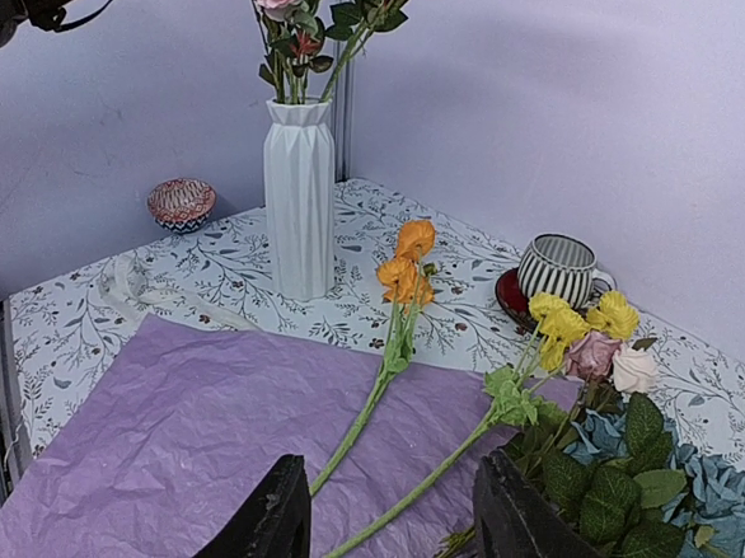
Someone behind the camera is looking at the grey striped mug. Which way should they turn their head to see the white vase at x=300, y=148, right or left? -> left
To find the grey striped mug in the image after spotting the white vase, should I look left or right? -> right
Rotating the picture 90 degrees counterclockwise, which would sit farther right, the white vase or the grey striped mug? -> the grey striped mug
